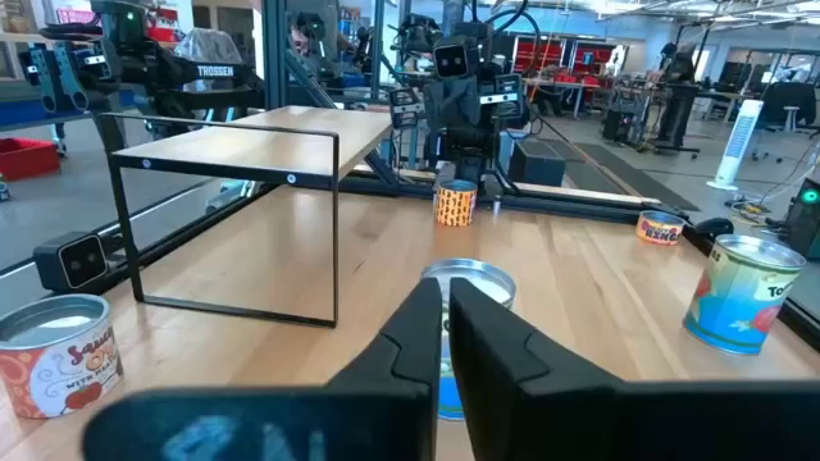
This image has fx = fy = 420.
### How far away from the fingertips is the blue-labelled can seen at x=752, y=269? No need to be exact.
0.39 meters

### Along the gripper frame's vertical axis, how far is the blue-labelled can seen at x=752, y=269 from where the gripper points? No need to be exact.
0.11 meters down

